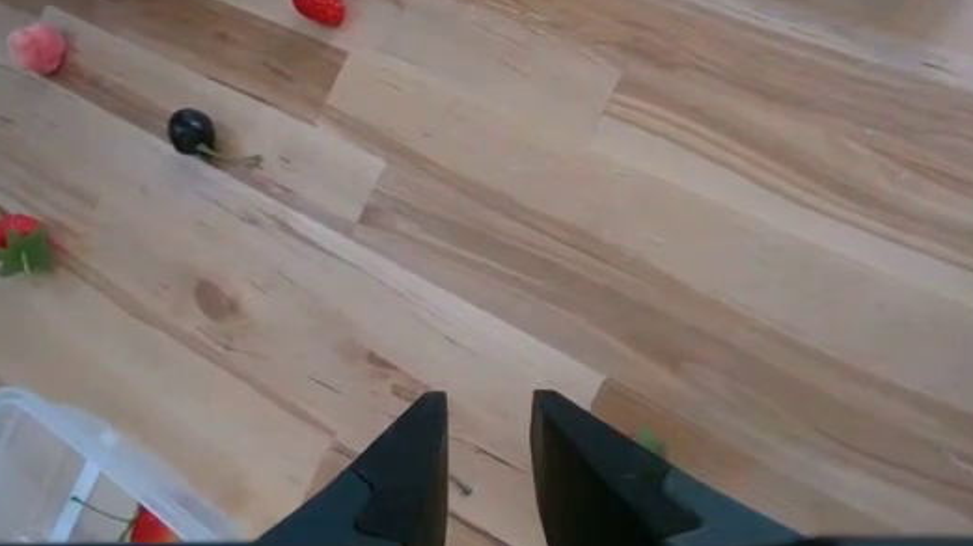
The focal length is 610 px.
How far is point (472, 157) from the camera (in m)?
0.30
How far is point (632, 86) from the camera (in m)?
0.28
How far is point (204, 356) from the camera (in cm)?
33.7
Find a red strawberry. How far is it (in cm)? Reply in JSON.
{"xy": [325, 10], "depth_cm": 31.7}
